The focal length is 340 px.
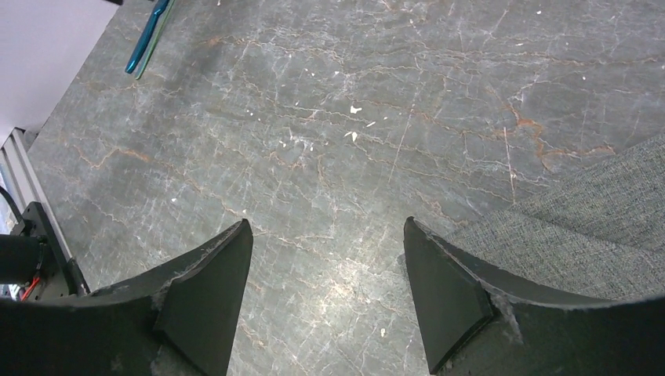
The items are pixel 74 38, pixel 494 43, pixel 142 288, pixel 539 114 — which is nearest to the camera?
pixel 142 288

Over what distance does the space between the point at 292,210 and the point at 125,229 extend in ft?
0.775

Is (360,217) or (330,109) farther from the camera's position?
(330,109)

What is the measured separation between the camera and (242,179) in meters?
0.340

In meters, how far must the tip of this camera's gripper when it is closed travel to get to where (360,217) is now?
0.127

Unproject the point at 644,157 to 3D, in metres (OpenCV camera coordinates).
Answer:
(0.184, -0.019, 0.198)

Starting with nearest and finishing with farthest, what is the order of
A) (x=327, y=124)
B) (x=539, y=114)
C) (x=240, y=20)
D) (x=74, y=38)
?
(x=539, y=114), (x=327, y=124), (x=240, y=20), (x=74, y=38)

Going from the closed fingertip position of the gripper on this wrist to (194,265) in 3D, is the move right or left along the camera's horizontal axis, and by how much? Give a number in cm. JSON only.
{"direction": "left", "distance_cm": 3.6}

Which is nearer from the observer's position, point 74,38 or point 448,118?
point 448,118

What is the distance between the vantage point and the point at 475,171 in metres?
0.242

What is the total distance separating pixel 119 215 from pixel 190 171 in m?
0.124

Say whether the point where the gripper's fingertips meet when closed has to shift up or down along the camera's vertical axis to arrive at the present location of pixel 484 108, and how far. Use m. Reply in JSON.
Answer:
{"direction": "up", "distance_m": 0.077}

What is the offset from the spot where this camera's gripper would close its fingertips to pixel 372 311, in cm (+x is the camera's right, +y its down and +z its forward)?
(3.3, 7.4, 10.1)

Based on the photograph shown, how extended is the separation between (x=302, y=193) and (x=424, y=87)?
137 millimetres

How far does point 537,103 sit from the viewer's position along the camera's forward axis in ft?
0.769

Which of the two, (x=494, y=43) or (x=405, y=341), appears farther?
(x=494, y=43)

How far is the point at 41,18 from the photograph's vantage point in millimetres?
557

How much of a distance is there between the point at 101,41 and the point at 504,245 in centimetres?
65.1

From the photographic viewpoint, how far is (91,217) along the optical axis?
44.4cm

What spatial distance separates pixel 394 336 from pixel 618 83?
223mm

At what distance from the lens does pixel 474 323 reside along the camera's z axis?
76 millimetres

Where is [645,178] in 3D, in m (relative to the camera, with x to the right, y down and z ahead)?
(0.184, -0.006, 0.196)

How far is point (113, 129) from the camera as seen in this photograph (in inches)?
18.51

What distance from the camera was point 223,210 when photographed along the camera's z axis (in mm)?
342

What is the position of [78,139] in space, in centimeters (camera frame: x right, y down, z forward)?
(-38.2, -7.5, 50.8)

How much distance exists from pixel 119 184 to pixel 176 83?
149mm

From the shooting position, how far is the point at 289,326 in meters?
0.279
